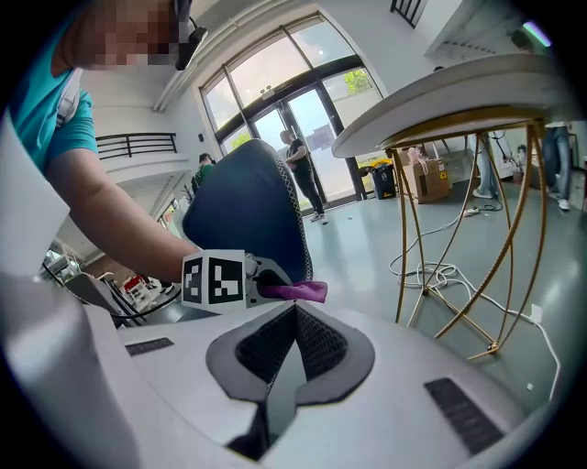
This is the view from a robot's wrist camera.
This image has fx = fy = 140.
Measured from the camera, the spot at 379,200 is 2.03 m away.
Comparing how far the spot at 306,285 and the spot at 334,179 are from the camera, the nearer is the spot at 306,285.
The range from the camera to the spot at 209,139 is 2.39 m.
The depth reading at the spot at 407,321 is 0.43 m.
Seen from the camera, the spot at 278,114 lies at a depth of 2.18 m.
